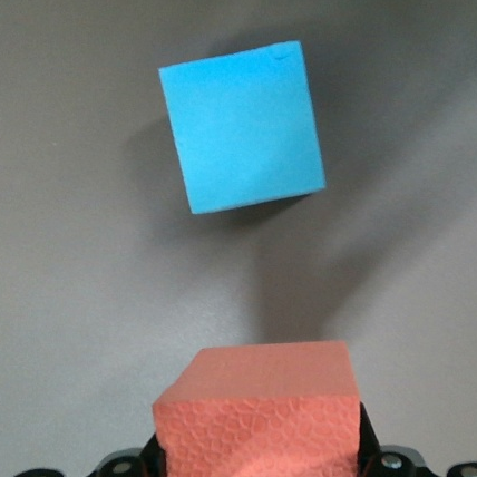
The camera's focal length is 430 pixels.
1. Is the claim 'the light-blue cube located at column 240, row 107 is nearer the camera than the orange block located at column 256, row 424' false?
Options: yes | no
yes
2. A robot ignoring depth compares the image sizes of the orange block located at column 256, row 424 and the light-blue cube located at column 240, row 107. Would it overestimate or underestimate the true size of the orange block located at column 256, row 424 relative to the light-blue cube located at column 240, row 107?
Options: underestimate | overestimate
overestimate
